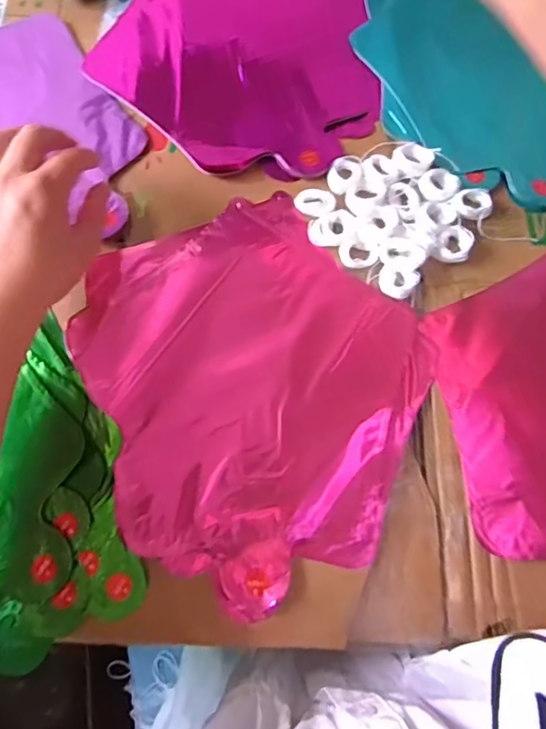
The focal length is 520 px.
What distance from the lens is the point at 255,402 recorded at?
1.193 feet

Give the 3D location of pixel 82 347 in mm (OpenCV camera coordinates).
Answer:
(-136, -13, 360)

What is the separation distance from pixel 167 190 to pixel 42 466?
0.225 metres

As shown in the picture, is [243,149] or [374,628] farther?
[243,149]

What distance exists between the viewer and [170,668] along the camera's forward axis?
0.519 metres

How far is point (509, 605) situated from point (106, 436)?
288mm

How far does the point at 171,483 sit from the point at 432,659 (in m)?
0.191

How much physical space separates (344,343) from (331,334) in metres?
0.011

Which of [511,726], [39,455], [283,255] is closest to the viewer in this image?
[511,726]

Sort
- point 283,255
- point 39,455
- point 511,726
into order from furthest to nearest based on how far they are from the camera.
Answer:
point 283,255 → point 39,455 → point 511,726

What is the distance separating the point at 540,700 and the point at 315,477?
0.160 meters

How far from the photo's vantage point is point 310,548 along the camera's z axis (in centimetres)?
35.7

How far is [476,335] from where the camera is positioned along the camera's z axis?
403 millimetres

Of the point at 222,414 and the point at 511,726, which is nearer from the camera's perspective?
the point at 511,726

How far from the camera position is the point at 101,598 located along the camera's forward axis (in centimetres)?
34.0

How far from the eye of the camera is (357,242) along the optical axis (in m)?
0.394

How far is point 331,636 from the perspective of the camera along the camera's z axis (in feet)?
1.163

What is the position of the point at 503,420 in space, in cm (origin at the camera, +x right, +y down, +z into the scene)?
(16.5, 3.8, 39.5)

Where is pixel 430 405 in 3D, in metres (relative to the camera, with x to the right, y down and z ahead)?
(0.113, 0.028, 0.389)

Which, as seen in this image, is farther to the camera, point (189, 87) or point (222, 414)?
point (189, 87)

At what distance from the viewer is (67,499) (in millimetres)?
343

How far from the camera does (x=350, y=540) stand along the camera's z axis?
362 millimetres

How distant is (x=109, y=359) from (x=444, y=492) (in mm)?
252
